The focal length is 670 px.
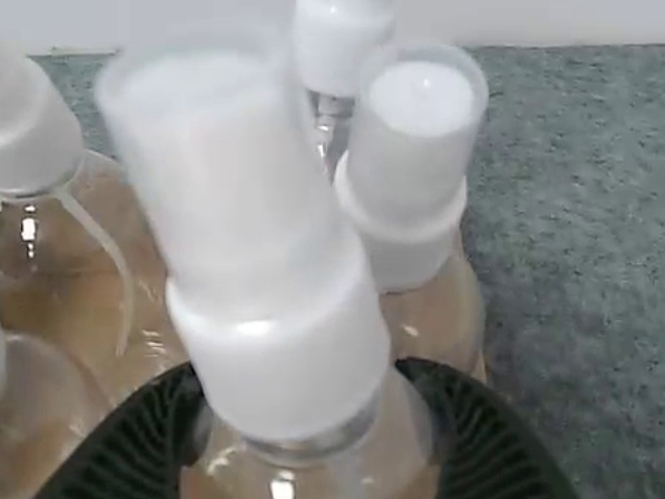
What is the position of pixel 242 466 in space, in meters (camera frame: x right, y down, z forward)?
(-0.013, 0.032, 0.102)

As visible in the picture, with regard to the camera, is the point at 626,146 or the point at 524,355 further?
the point at 626,146

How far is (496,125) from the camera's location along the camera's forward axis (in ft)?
1.003

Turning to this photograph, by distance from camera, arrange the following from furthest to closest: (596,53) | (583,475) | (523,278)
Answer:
(596,53), (523,278), (583,475)

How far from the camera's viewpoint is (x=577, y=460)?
20.8 centimetres

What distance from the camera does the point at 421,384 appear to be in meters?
0.112

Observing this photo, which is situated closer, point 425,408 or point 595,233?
point 425,408

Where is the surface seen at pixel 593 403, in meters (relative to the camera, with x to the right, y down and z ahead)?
(0.085, 0.050, 0.219)

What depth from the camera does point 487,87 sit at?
0.321m

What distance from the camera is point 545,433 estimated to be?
214 millimetres

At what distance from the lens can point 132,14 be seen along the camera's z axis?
1.138 feet

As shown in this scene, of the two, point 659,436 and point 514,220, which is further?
point 514,220

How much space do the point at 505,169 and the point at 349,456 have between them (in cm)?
21.2

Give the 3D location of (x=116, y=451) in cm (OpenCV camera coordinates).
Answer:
(-3.0, 2.8, 9.7)

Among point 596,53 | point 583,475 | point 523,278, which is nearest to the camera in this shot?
point 583,475

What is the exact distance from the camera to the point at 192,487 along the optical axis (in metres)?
0.105

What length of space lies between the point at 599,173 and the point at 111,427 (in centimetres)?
24.1

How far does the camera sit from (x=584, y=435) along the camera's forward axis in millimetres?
213

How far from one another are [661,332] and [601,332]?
2.1 cm

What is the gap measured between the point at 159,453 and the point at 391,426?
34 millimetres

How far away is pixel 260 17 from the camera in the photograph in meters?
0.347

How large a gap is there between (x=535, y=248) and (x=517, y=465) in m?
0.175

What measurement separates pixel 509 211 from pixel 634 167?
62 millimetres
